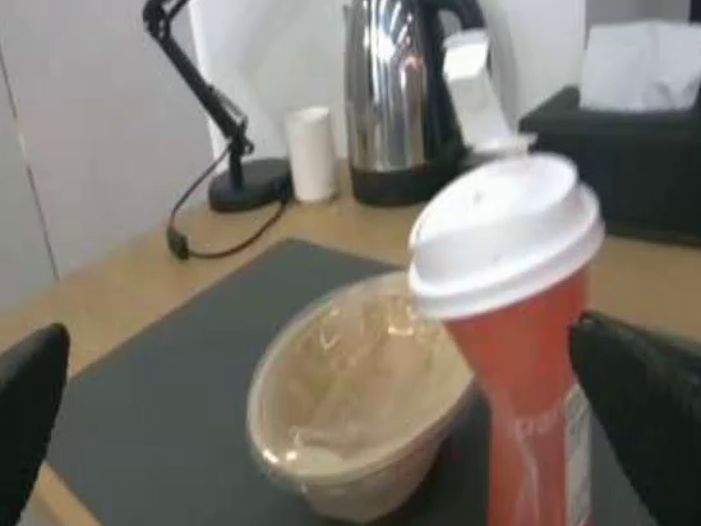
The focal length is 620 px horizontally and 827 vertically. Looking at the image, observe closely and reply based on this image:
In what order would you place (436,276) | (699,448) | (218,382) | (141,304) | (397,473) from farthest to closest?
(141,304) → (218,382) → (397,473) → (436,276) → (699,448)

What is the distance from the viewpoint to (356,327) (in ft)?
1.692

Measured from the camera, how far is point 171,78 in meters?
1.402

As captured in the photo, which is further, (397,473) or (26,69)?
(26,69)

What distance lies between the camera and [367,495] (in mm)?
395

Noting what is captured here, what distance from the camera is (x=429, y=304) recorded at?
0.273 m

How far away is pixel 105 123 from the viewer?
1.332m

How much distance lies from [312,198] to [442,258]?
26.82 inches

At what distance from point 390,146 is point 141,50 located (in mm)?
756

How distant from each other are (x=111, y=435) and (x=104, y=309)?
0.822 ft

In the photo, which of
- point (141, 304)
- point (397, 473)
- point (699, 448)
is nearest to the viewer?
point (699, 448)

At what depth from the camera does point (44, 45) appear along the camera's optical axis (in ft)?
4.036

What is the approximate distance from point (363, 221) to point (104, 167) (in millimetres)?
758

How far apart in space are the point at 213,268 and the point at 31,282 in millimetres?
709

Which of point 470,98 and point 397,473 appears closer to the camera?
point 470,98

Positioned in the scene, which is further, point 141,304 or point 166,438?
point 141,304

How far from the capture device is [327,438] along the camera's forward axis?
40.3 cm

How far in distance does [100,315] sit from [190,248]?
0.174 metres

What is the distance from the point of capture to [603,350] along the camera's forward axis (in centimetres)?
12.2

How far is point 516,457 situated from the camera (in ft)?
0.922

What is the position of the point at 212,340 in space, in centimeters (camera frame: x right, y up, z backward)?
(-15.1, -6.3, -66.2)

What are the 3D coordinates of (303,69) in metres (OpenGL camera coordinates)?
(-0.092, 0.272, -1.159)

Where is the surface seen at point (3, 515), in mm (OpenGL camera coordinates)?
(-53, -29, -88)
